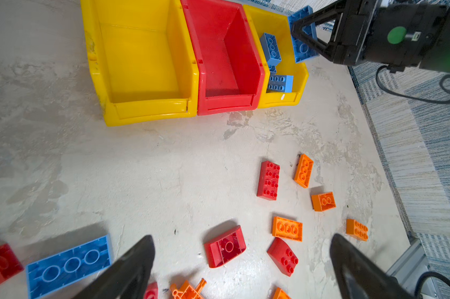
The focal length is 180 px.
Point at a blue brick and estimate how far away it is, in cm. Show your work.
Pixel: (52, 273)
Edge pixels: (63, 252), (74, 282)
Span in pixels = √((74 - 63)² + (282 - 252)²) = 32 px
Actual span ≈ 3.2 cm
Distance from the camera = focal length × actual span / span in pixels = 180 × 3.2 / 32 = 18.0 cm
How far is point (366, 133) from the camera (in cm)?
57.8
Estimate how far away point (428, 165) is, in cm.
52.0
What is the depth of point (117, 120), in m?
0.227
